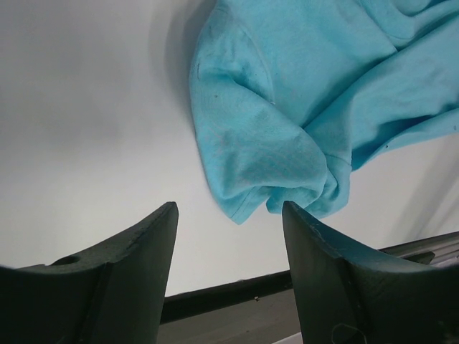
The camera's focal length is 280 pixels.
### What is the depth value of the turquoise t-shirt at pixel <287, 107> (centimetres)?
21.6 cm, roughly.

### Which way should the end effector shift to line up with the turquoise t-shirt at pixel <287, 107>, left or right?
That's right.

